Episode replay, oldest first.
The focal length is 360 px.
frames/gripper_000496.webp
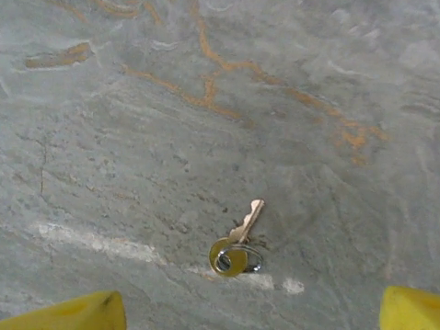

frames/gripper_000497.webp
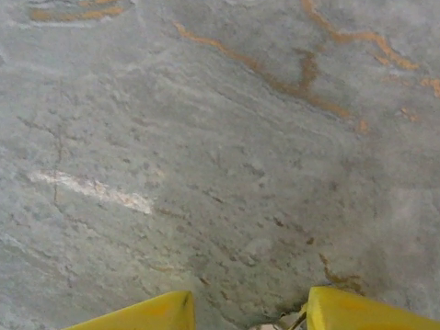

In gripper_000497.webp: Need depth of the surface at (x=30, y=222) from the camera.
It's roughly 3.9 in from the lens.
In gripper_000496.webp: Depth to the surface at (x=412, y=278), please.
It's roughly 4.7 in from the lens.
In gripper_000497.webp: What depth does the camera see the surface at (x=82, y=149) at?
About 3.6 in.
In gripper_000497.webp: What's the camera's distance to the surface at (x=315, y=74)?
The surface at (x=315, y=74) sits about 3.1 in away.
